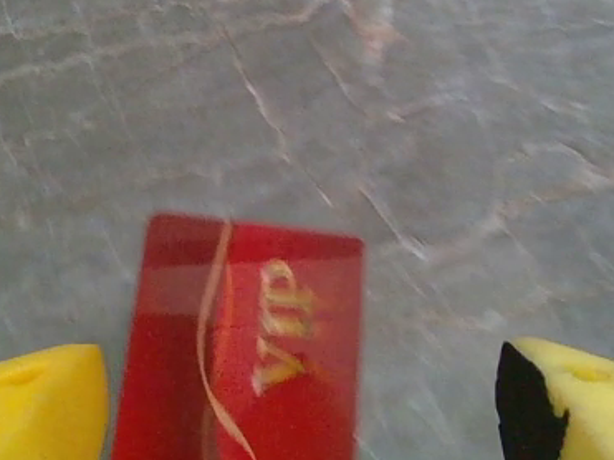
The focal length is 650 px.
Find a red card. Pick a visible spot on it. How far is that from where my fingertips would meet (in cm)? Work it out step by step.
Where the fingertips would meet: pixel (296, 374), depth ≈ 9.4 cm
Red card: pixel (235, 426), depth ≈ 14.4 cm
Forward = object depth - fingertip depth = 14.4 - 9.4 = 5.0 cm
Right of the fingertips ≈ -1.3 cm
Down from the fingertips ≈ 3.0 cm
Distance = sqrt(forward^2 + right^2 + down^2) = sqrt(5.0^2 + (-1.3)^2 + 3.0^2) = 6.0 cm
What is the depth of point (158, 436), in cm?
14.0
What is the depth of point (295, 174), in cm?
16.7
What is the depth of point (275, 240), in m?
0.16
